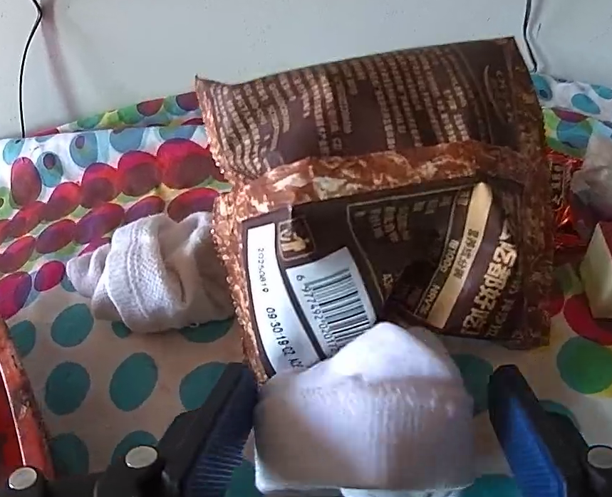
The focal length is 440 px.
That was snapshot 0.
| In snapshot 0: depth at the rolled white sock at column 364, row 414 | 9 cm |
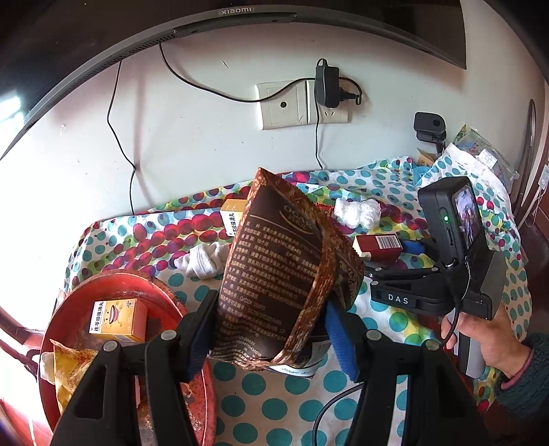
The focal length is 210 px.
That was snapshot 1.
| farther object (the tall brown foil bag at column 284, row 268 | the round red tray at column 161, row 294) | the round red tray |
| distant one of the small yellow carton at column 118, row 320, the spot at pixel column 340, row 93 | the spot at pixel column 340, row 93 |
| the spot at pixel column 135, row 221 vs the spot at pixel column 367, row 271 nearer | the spot at pixel column 367, row 271 |
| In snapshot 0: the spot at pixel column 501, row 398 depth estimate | 9 cm |
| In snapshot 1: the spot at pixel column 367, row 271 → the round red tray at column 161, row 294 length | 25 cm |
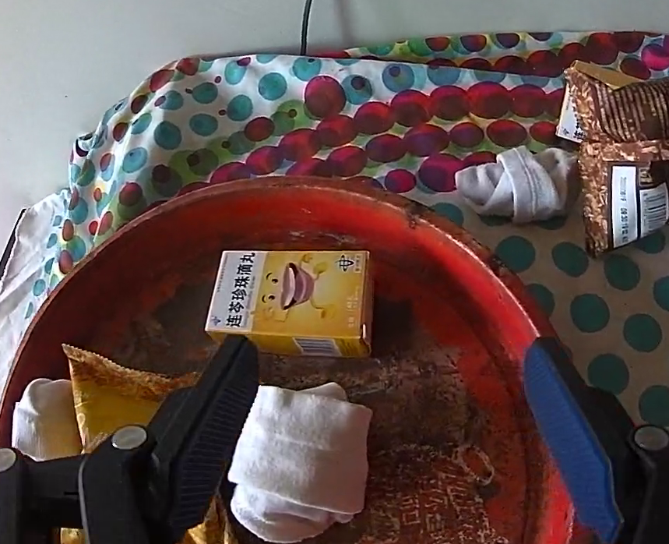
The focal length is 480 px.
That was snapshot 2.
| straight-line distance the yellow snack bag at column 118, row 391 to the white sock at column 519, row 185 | 25 cm |
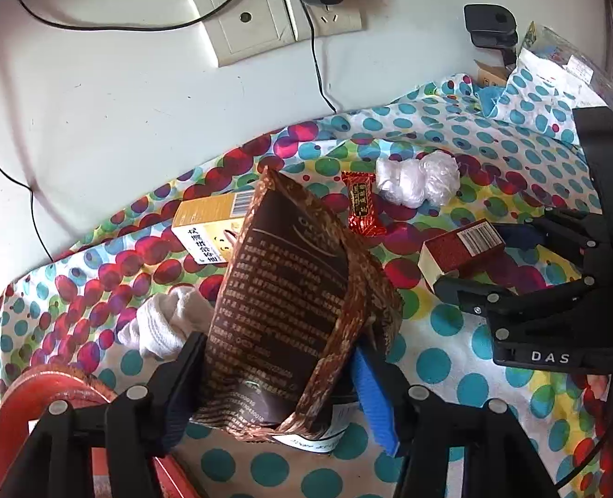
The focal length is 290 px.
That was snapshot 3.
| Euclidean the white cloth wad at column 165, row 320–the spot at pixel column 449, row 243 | 20 cm |
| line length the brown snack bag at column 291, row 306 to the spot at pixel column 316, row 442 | 7 cm |
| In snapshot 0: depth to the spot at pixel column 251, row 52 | 28 cm |
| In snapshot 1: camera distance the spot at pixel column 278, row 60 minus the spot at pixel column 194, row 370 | 19 cm |
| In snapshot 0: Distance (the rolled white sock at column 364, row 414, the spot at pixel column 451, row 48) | 12 cm |
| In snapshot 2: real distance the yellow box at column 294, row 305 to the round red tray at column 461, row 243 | 9 cm |
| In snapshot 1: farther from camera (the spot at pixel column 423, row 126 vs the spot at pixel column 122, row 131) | the spot at pixel column 423, row 126 |
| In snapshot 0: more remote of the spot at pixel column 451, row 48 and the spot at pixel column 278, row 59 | the spot at pixel column 278, row 59 |
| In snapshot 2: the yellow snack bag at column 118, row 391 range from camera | 24 cm |
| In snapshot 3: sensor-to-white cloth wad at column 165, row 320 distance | 17 cm |
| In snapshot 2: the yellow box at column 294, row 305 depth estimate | 25 cm |
